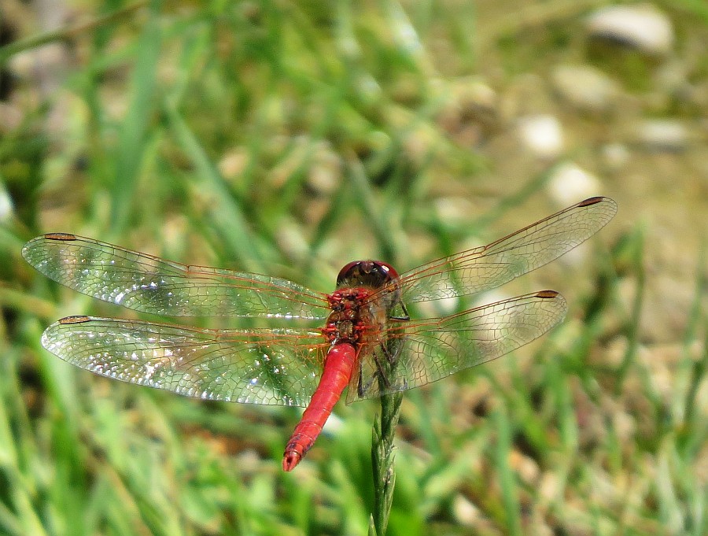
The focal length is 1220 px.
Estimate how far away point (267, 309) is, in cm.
12.5
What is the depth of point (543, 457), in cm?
14.0
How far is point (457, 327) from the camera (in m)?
0.115
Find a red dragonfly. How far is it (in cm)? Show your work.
Pixel: (305, 353)
Edge pixels: (46, 334), (565, 305)
Size in pixels = √((565 − 46)² + (334 − 305)²) = 520 px
Physical size ≈ 5.0 cm
Distance = focal length × physical size ÷ size in pixels = 1220 × 5.0 ÷ 520 = 11.7 cm
